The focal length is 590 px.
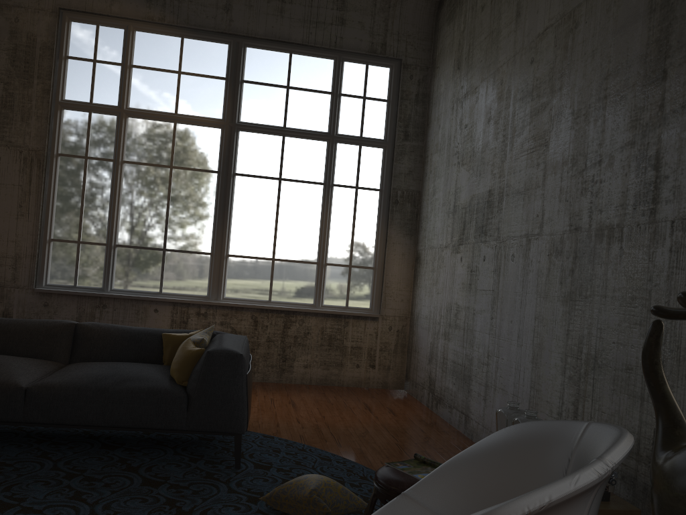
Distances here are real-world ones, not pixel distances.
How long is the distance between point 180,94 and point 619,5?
528 cm

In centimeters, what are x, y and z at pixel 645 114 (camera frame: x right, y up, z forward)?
(176, 94, 345)

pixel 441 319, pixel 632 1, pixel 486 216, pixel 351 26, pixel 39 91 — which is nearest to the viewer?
pixel 632 1

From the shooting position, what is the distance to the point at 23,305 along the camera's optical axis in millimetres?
7085

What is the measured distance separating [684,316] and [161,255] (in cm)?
629

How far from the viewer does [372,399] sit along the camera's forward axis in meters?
7.06

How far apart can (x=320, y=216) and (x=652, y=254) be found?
4.92 meters

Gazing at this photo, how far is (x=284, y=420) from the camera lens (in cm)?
566

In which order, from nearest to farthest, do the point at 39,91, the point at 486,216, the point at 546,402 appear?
the point at 546,402 < the point at 486,216 < the point at 39,91

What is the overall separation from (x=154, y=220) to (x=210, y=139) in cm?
123

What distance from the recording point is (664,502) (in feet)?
7.00

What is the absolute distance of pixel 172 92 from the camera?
7.41 metres

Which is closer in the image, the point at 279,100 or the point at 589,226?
the point at 589,226

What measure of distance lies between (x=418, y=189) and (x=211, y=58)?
10.2 feet

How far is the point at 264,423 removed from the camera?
550 cm

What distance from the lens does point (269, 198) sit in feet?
25.0

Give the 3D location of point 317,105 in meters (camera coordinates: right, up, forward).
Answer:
(-0.33, 2.22, 7.71)

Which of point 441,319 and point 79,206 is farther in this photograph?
point 79,206

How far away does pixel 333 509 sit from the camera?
3367 mm

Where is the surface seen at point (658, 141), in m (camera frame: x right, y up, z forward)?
(1.76, 0.75, 3.32)

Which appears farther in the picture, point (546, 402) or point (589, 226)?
point (546, 402)

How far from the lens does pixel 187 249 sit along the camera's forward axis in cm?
746

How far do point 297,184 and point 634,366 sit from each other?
5156 mm
